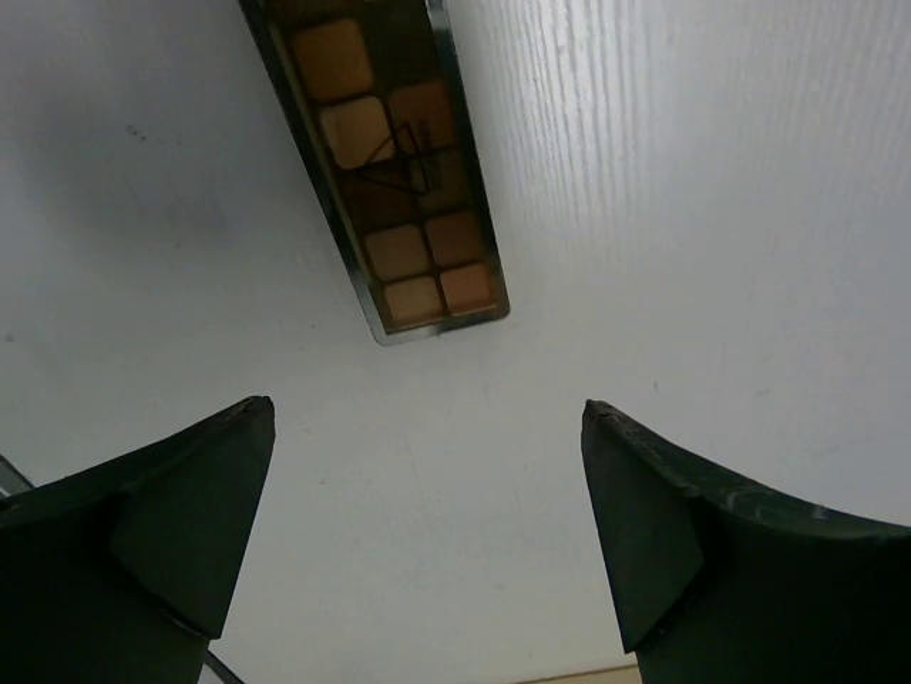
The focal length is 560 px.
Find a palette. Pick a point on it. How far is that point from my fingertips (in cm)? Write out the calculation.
Where the fingertips would meet: pixel (424, 410), depth ≈ 14.9 cm
Palette: pixel (362, 70), depth ≈ 15.9 cm
Ahead = object depth - fingertip depth = 15.9 - 14.9 = 1.0 cm
Right of the fingertips ≈ -1.8 cm
Down from the fingertips ≈ -9.6 cm
Distance = √(ahead² + right² + down²) = √(1.0² + (-1.8)² + (-9.6)²) = 9.8 cm
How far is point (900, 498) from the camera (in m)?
0.310
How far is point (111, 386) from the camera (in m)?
0.230
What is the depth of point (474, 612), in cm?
35.8
